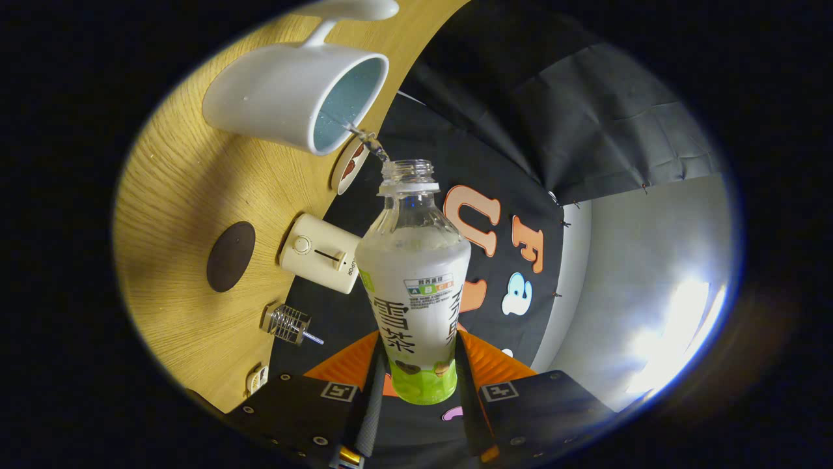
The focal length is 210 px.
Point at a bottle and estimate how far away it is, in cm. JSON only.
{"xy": [414, 249], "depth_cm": 8.0}
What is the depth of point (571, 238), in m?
1.238
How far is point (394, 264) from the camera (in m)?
0.079
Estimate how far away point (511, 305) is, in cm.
83.2
